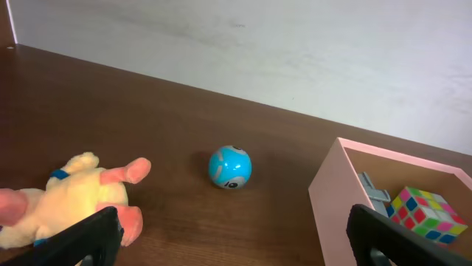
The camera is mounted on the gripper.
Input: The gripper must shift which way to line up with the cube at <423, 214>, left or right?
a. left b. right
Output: b
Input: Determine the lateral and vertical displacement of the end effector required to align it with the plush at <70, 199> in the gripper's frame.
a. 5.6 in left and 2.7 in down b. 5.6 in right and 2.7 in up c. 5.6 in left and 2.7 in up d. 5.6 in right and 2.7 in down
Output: a
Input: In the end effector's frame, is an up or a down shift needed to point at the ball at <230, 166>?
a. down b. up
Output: a
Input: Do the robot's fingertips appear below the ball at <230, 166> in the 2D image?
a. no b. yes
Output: b
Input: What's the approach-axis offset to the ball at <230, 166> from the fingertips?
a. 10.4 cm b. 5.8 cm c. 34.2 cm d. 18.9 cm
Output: d
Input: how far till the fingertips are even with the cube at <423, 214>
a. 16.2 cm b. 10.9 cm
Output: a
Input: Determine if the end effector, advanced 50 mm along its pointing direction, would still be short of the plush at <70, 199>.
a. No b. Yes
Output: b
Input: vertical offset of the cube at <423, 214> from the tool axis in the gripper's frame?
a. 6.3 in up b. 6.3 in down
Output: b
